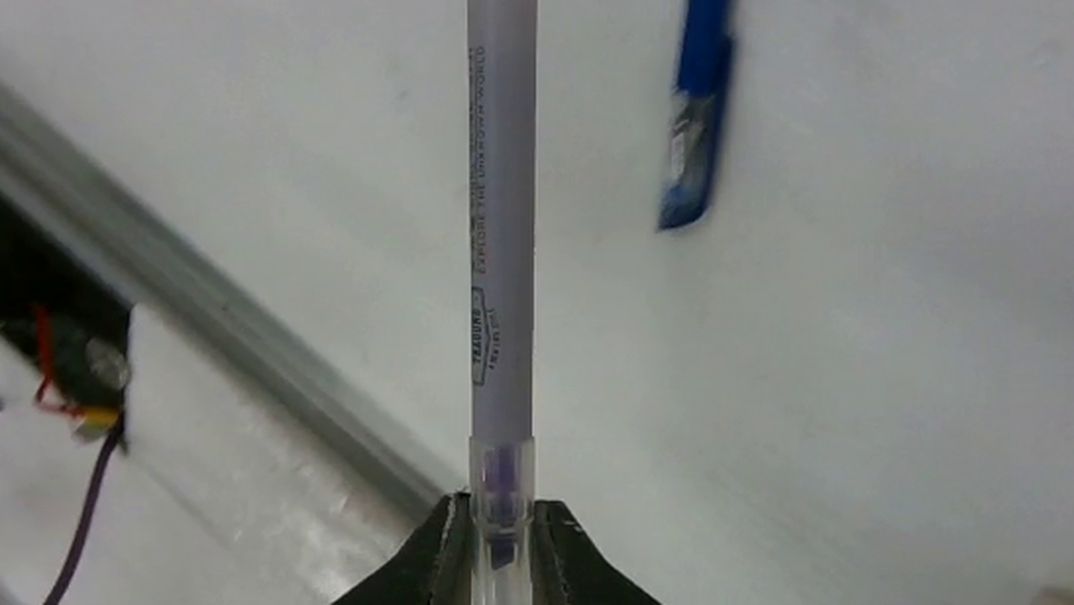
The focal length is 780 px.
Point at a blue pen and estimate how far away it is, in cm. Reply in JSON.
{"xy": [707, 50], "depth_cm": 18.2}
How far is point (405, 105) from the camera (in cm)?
24.4
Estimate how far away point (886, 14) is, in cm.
16.6
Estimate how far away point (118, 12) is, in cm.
29.6
